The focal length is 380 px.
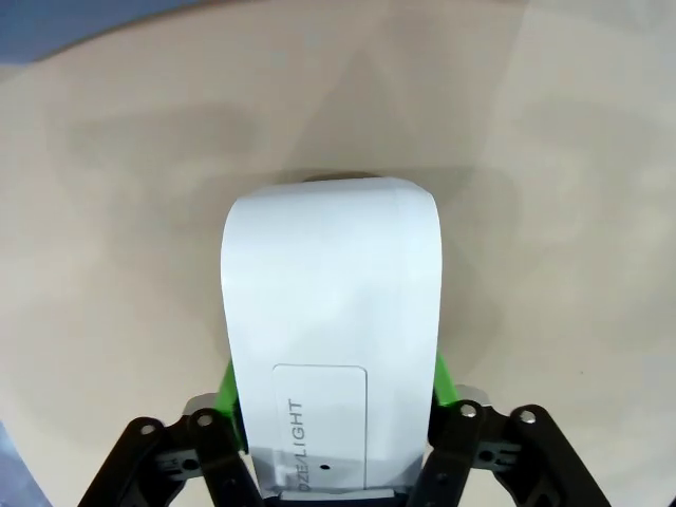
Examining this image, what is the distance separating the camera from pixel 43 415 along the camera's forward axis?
0.591 ft

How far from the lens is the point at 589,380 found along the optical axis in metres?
0.167

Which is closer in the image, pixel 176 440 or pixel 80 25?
pixel 176 440

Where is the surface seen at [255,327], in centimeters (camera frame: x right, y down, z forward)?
(-1.9, 1.6, 8.5)

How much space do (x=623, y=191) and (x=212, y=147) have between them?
17.7cm

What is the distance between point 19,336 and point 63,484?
0.446 feet

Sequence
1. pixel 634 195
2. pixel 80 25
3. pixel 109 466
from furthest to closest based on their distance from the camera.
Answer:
pixel 634 195, pixel 80 25, pixel 109 466

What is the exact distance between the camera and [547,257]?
14.7cm

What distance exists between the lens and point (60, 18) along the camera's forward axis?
0.363 ft

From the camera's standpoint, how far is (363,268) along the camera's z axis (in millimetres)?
79

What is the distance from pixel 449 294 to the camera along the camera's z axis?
15.2 centimetres

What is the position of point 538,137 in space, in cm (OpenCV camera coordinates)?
(8.0, -4.8, 13.3)

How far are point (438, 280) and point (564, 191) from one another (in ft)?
0.322

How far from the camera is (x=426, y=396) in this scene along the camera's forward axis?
0.292ft

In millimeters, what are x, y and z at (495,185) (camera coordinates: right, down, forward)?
(62, -29, 139)

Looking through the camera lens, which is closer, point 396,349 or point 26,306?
point 396,349

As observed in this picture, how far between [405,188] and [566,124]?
0.320 ft

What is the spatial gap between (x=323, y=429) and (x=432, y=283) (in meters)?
0.046

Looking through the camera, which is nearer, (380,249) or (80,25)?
(380,249)

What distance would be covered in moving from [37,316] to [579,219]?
270 millimetres

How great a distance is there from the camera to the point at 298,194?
8.8cm

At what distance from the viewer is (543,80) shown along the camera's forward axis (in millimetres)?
126

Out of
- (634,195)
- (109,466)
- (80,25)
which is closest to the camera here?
(109,466)
